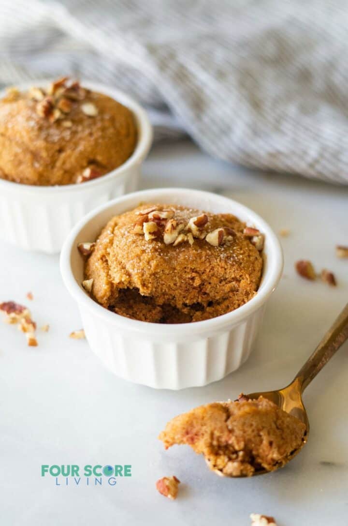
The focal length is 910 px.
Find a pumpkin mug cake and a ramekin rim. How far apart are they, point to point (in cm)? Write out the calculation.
Pumpkin mug cake: at (172, 284), depth ≈ 37.3 cm
Ramekin rim: at (186, 326), depth ≈ 35.2 cm
Difference across the image ≈ 1.7 cm
Depth difference = 37.3 − 35.2 = 2.1 cm
Total distance = √(difference across the image² + depth difference²) = √(1.7² + 2.1²) = 2.7 cm
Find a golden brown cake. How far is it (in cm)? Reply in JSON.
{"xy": [173, 265], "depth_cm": 37.2}
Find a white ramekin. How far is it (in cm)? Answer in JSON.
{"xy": [175, 339], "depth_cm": 35.5}
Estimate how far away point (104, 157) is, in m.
0.45
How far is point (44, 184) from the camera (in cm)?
44.0
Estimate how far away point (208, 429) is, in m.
0.34
